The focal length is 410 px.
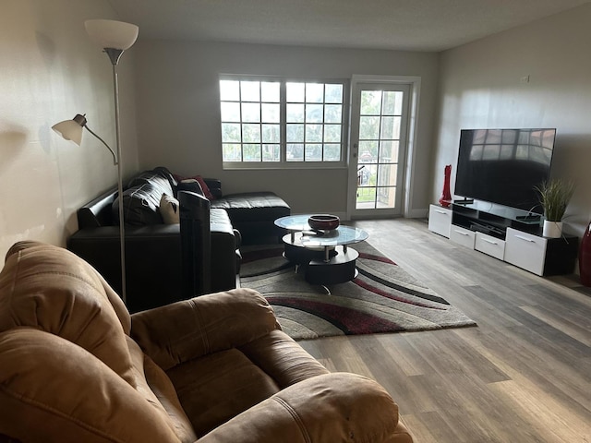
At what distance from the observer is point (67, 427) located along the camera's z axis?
70 centimetres

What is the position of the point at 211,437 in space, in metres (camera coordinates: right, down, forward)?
(-0.19, 0.49, 0.92)

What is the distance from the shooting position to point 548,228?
3578 mm

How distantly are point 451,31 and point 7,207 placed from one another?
455cm

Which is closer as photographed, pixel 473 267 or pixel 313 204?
pixel 473 267

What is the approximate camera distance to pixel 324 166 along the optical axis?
18.9ft

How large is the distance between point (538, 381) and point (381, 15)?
3365 mm

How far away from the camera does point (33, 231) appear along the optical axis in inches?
78.0

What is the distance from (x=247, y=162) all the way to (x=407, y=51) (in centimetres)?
269

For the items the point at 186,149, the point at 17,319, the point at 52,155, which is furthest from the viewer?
the point at 186,149

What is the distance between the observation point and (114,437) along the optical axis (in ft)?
2.43

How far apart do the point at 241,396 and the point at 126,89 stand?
167 inches

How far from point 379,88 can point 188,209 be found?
13.8 feet

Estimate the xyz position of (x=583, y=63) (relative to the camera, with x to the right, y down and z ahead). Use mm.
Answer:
(2529, -1393, 3568)

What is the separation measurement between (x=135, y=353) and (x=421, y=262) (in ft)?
10.6

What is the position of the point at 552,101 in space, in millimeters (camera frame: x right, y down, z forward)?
(2463, -1154, 3887)

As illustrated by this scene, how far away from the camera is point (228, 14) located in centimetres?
387

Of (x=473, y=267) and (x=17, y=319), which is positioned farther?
(x=473, y=267)

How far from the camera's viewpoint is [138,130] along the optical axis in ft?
16.8

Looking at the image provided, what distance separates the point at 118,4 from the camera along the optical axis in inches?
144

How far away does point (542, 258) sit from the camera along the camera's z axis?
3566mm

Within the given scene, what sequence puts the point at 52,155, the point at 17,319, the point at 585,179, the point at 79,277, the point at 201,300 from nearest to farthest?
the point at 17,319 < the point at 79,277 < the point at 201,300 < the point at 52,155 < the point at 585,179
